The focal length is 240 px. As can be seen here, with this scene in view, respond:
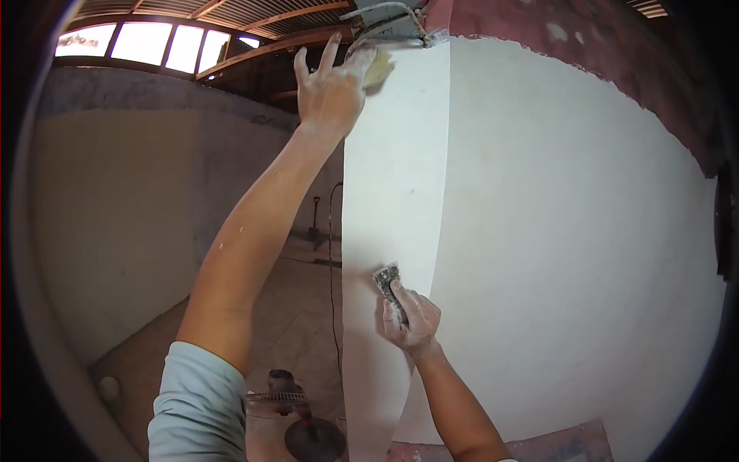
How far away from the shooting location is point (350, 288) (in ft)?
1.349

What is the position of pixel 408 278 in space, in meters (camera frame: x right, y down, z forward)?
(0.061, 0.095, 0.383)

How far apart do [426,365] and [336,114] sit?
41.7 cm

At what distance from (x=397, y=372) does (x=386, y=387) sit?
0.072 meters

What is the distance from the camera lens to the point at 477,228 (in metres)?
0.623

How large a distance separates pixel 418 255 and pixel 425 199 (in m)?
0.091

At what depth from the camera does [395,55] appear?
0.990ft

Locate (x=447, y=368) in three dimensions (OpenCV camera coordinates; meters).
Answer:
(0.133, 0.263, 0.346)

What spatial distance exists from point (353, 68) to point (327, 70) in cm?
3.7

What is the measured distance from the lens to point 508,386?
0.959 meters

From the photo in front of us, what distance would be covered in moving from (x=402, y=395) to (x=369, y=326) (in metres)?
0.259

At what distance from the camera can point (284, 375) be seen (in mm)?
777

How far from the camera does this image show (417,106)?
0.321 meters

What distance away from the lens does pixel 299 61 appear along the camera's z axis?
26.3 centimetres

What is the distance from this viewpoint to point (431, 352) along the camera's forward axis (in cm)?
35.9

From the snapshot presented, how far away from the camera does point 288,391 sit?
772 mm

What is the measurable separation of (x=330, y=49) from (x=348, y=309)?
17.50 inches

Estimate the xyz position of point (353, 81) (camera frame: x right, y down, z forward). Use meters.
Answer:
(-0.025, -0.185, 0.274)
